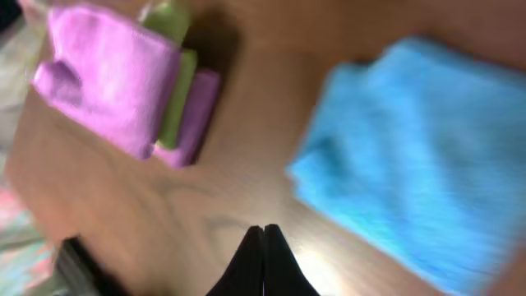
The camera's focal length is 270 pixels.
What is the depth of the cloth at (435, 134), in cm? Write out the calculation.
Physical size ≈ 15.9 cm
Edges: (385, 252), (469, 58)
Apparent size = √((469 − 385)² + (252 − 58)²) = 211 px
Distance from the camera = focal length × physical size ÷ apparent size = 270 × 15.9 ÷ 211 = 20.3 cm
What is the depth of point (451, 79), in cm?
18.1
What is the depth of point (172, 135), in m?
0.294
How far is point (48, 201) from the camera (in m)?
0.510
